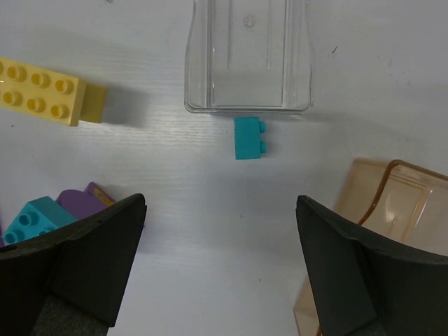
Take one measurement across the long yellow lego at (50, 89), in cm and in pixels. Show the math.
Actual size ~ 3.1 cm
Endpoints: (43, 117), (55, 71)
Size in pixels = sqrt((55 - 43)**2 + (117 - 71)**2) = 48 px
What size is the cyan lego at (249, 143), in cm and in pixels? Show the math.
Actual size ~ 3.1 cm
Endpoints: (249, 117), (250, 158)
Size in pixels = sqrt((250 - 249)**2 + (158 - 117)**2) = 41 px
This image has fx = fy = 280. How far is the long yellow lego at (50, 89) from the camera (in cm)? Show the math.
Depth = focal length * actual size / size in pixels = 280 * 3.1 / 48 = 18.1 cm
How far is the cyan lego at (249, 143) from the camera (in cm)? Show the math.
Depth = focal length * actual size / size in pixels = 280 * 3.1 / 41 = 21.2 cm
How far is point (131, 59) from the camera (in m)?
0.236
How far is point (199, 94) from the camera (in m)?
0.236
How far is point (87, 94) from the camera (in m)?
0.217
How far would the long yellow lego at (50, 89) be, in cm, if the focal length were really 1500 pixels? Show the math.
Depth = focal length * actual size / size in pixels = 1500 * 3.1 / 48 = 96.9 cm
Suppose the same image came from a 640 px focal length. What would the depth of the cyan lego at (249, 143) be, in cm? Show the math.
Depth = focal length * actual size / size in pixels = 640 * 3.1 / 41 = 48.4 cm
